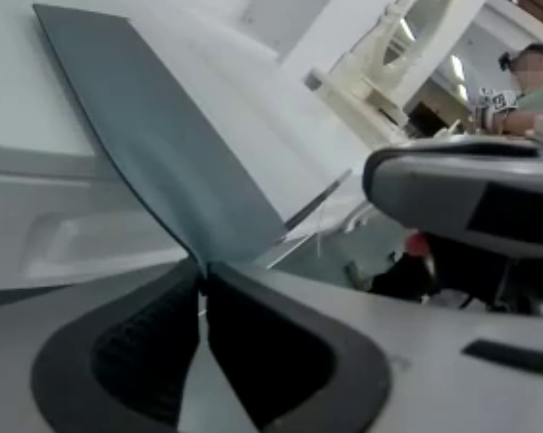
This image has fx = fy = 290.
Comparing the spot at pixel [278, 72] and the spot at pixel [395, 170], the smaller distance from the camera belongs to the spot at pixel [395, 170].
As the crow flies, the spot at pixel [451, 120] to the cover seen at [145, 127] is 248.1 in.
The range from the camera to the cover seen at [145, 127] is 5.3 in.
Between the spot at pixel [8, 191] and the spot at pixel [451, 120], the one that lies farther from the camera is the spot at pixel [451, 120].
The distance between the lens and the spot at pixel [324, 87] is 45.7 in.
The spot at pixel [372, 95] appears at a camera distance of 52.2 in.
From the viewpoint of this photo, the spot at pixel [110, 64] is 5.6 in away.
